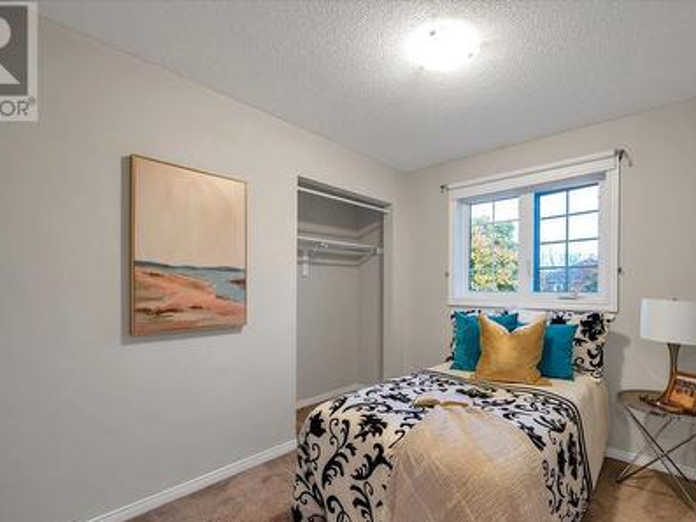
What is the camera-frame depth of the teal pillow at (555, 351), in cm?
240.6
